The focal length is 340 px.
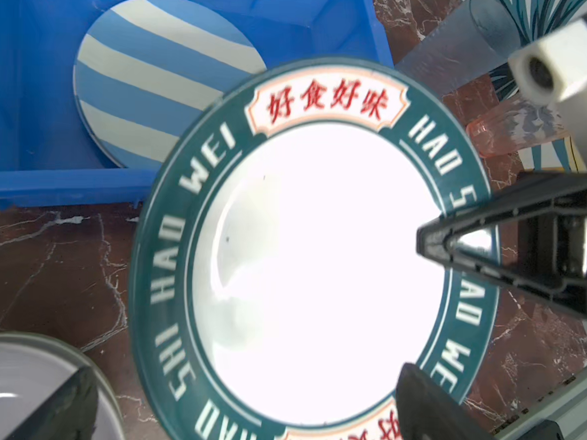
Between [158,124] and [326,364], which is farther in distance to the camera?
[158,124]

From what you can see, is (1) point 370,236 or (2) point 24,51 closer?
(1) point 370,236

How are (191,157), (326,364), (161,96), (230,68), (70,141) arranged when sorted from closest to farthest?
(191,157) < (326,364) < (70,141) < (161,96) < (230,68)

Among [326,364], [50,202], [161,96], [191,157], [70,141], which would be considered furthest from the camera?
[161,96]

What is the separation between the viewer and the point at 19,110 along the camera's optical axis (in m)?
0.254

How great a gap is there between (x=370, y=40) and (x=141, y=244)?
1.099 ft

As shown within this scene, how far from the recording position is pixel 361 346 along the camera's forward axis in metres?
0.206

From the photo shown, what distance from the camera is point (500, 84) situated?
2.282 ft

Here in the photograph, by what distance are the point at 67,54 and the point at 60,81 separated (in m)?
0.028

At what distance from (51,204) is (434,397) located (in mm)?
294

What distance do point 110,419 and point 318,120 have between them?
184 mm

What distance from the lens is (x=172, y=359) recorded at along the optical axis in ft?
0.474

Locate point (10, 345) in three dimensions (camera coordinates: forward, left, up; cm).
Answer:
(15.8, 14.4, -6.0)

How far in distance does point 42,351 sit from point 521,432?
0.545 meters

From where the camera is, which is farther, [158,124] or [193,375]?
[158,124]

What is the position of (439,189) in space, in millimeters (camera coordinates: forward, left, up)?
(202, -80, 17)

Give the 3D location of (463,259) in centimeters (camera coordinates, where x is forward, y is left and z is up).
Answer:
(20.6, -9.3, -1.9)

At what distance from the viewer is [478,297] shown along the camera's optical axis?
8.43 inches

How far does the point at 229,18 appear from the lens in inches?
14.99

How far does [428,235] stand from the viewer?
0.205 meters

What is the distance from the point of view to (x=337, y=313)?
0.199 meters

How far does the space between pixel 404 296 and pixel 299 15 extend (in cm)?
35.9

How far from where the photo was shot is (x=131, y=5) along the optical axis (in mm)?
304
